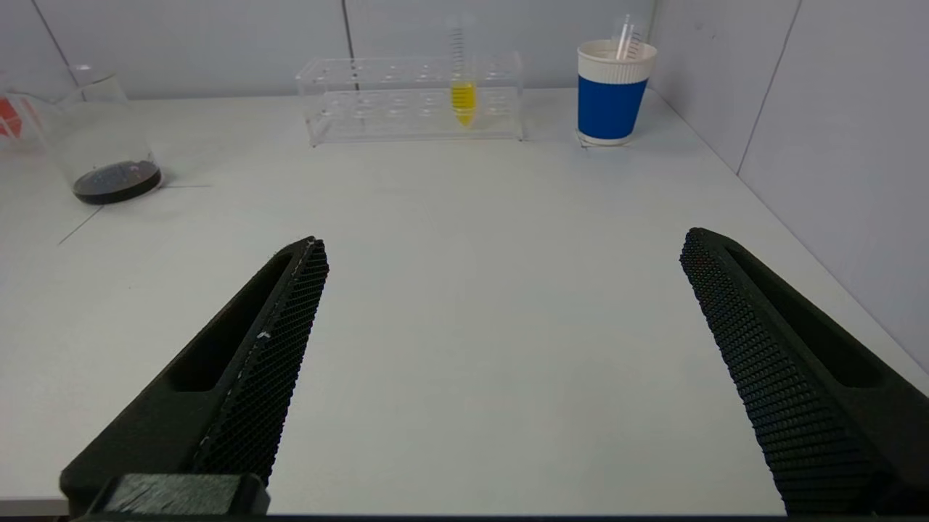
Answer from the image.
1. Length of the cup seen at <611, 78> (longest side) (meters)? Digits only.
0.087
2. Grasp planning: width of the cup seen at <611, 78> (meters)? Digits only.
0.062
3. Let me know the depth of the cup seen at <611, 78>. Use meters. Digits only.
0.452
